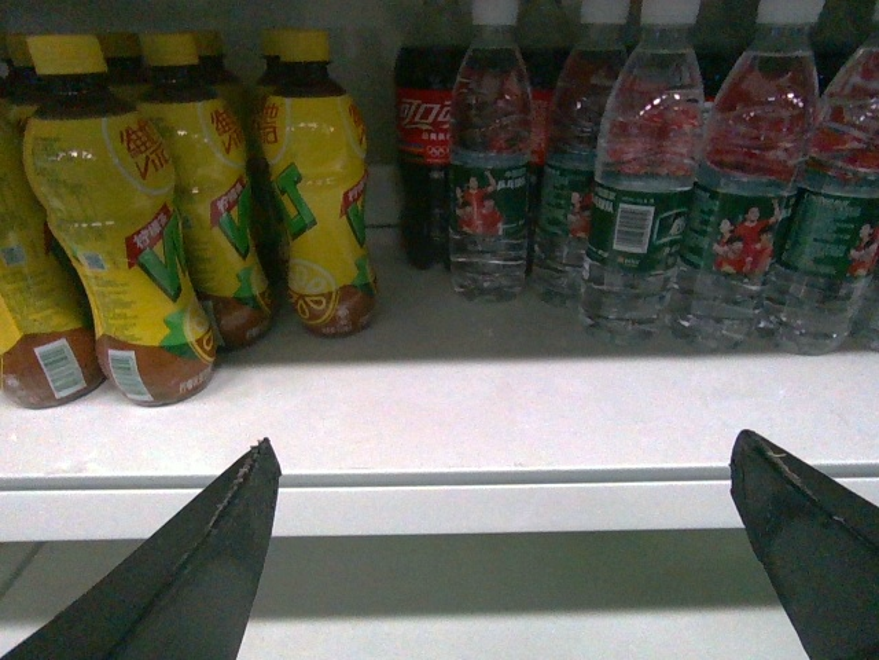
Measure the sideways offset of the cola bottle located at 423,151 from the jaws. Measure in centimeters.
3.1 centimeters to the left
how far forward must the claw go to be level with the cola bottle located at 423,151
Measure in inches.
16.1 inches
